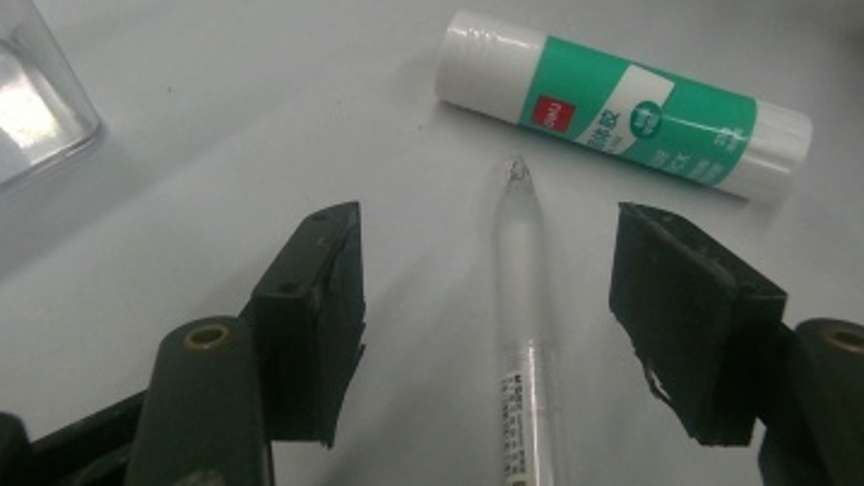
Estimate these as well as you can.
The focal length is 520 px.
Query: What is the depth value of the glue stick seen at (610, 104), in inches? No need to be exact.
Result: 5 in
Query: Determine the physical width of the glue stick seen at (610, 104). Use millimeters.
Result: 24 mm
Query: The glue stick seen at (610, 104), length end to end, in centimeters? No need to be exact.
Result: 10 cm
